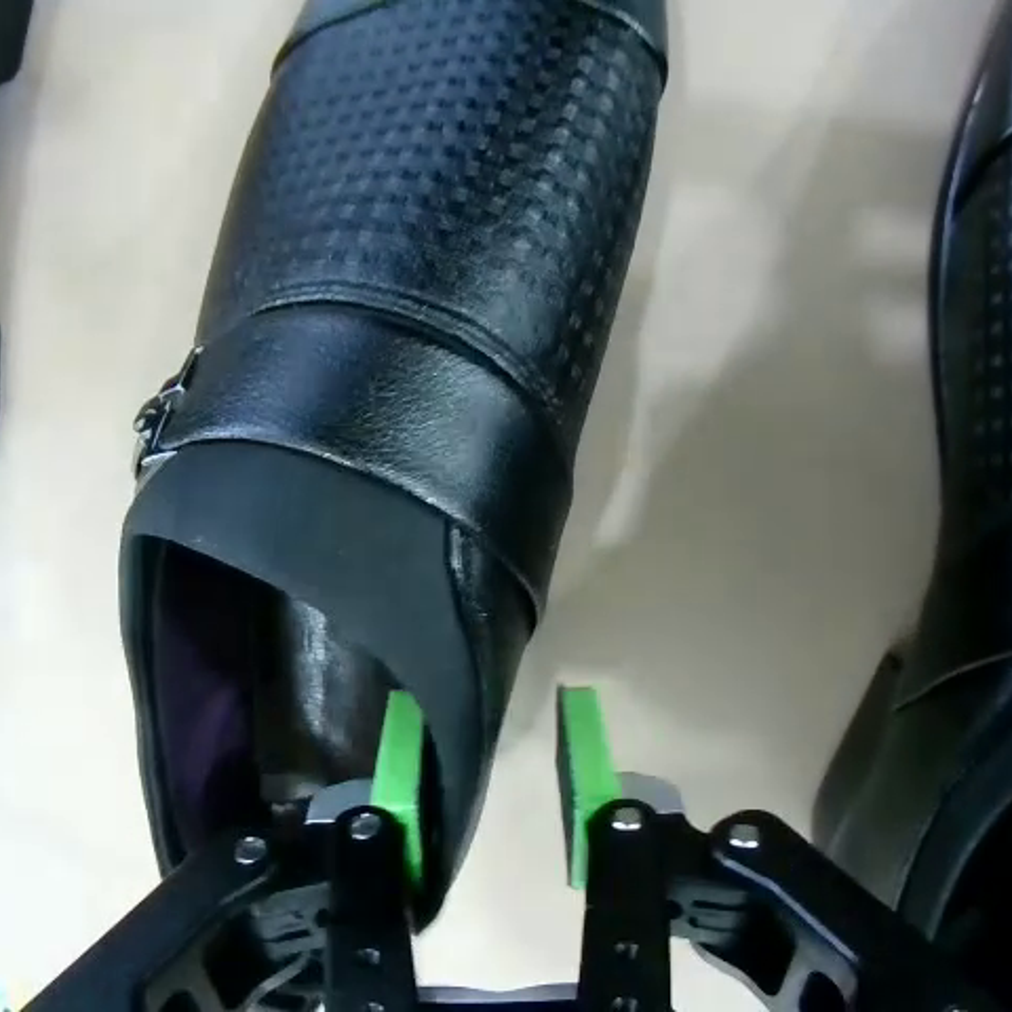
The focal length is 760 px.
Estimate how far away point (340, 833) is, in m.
0.10
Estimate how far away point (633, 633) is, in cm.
19.4
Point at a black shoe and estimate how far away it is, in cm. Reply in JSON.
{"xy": [344, 526], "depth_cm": 10.5}
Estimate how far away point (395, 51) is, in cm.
12.3
